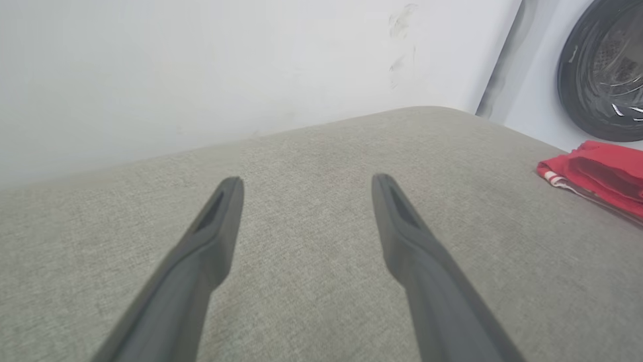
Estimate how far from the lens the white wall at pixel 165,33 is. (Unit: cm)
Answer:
The distance between the lens and the white wall at pixel 165,33 is 40.2 cm.
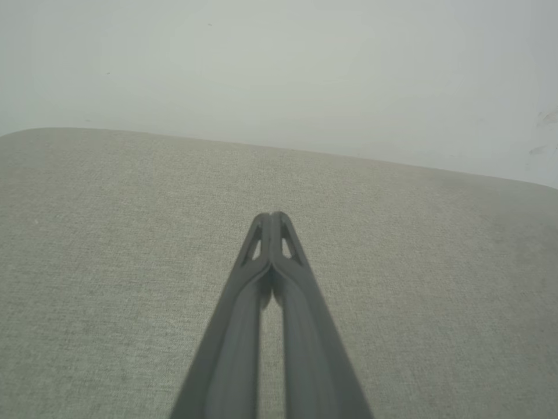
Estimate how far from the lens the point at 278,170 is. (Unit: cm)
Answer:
The distance between the lens and the point at 278,170 is 41.2 cm.
